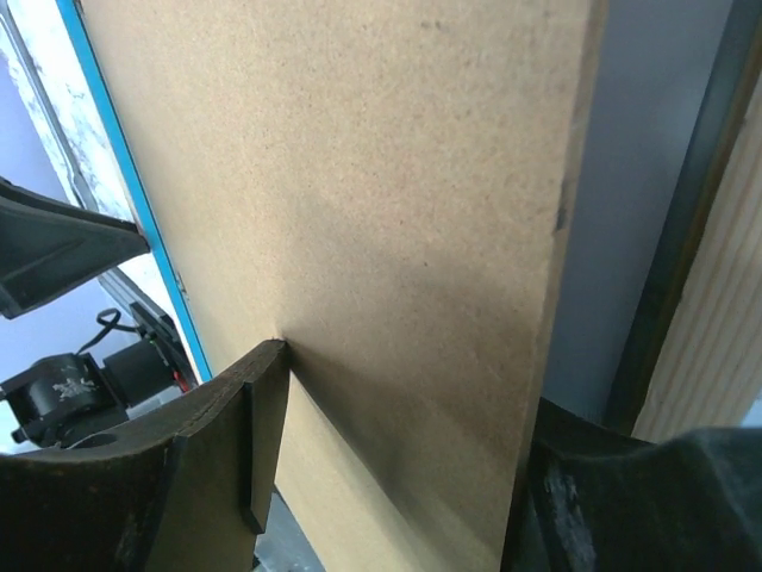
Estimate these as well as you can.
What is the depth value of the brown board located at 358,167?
I'd say 76 mm.

